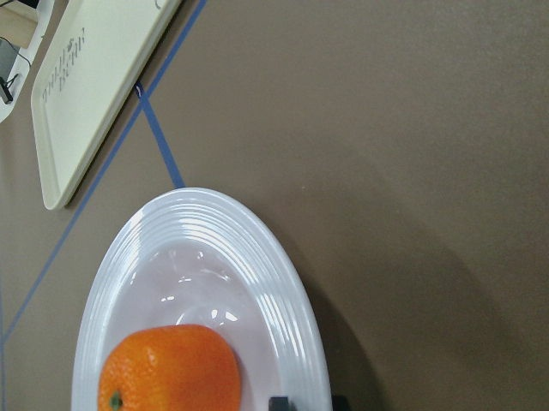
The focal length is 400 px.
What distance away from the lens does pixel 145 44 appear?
0.401 metres

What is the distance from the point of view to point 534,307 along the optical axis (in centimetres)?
14.3

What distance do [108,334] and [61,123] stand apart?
0.420m

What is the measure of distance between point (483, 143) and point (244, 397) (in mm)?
176

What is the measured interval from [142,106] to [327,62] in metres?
0.239

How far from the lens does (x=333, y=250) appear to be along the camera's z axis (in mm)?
211

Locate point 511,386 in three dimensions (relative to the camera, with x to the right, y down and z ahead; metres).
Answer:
(0.086, 0.067, 0.144)

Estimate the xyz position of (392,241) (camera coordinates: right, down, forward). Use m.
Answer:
(0.055, 0.018, 0.187)

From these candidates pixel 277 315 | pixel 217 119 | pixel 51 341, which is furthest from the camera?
pixel 51 341

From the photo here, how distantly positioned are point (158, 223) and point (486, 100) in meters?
0.199

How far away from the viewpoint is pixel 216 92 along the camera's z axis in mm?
319

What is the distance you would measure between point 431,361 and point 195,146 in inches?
9.42

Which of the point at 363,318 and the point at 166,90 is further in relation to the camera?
the point at 166,90

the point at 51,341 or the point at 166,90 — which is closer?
the point at 166,90

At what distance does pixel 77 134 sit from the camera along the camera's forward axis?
20.94 inches

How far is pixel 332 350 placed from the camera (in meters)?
0.202

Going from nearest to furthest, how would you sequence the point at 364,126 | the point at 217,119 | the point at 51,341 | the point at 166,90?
the point at 364,126 → the point at 217,119 → the point at 166,90 → the point at 51,341

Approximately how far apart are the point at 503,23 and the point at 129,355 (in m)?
0.235

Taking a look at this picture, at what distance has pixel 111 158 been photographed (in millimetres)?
445

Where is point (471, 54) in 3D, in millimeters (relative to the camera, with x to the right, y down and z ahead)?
(86, -66, 175)

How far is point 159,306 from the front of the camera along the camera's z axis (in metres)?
0.264

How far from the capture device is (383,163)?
0.198 m
